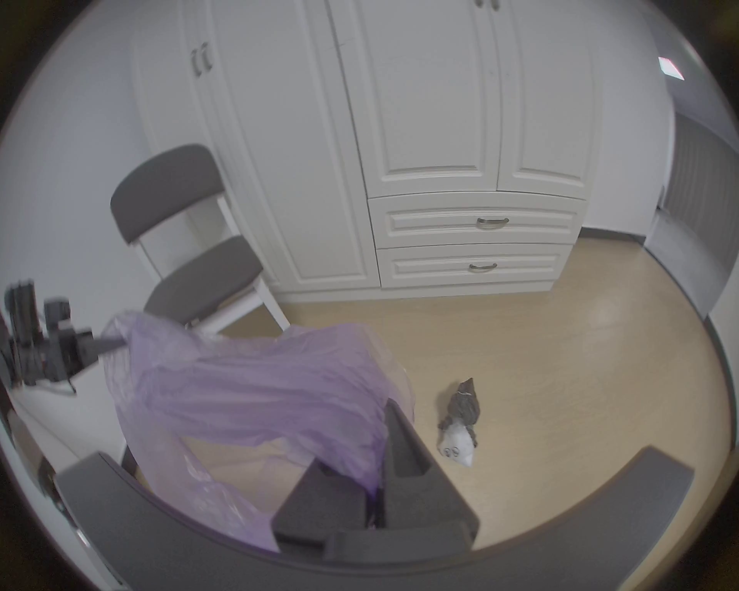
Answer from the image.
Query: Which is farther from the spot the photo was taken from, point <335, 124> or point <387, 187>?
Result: point <387, 187>
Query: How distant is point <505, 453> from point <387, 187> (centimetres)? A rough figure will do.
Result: 81
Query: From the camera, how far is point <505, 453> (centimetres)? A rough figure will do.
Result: 38
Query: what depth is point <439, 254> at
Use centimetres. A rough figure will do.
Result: 68
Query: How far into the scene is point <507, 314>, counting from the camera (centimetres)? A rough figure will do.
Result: 70
